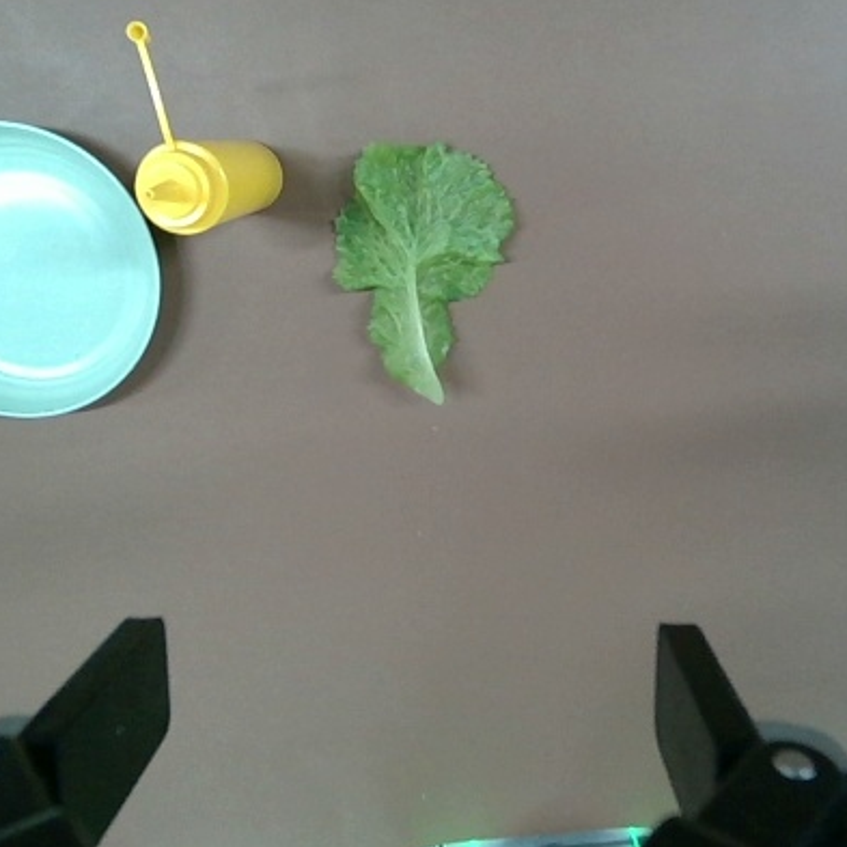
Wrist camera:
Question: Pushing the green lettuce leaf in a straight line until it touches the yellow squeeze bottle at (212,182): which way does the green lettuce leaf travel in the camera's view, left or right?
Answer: Left.

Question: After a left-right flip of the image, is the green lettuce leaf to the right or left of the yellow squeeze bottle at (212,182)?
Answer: Left.

